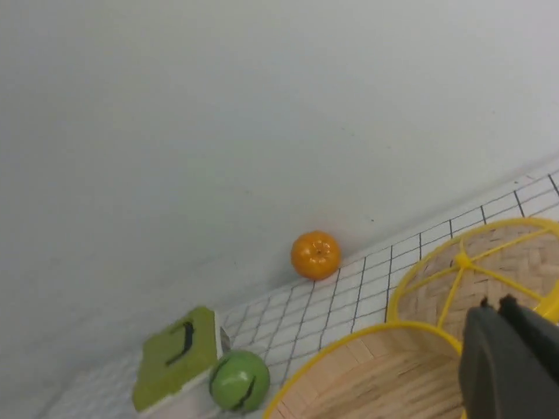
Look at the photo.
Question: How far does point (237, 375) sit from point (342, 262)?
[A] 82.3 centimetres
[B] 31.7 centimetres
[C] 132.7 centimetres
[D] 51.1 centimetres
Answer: B

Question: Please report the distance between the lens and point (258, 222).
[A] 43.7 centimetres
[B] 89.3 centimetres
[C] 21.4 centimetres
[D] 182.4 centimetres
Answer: B

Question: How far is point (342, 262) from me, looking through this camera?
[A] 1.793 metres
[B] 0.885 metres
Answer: B

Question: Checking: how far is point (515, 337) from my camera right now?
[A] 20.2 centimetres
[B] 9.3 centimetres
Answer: B

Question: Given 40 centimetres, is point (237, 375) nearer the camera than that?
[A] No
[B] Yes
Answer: A

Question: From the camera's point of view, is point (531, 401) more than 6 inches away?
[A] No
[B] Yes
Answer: A

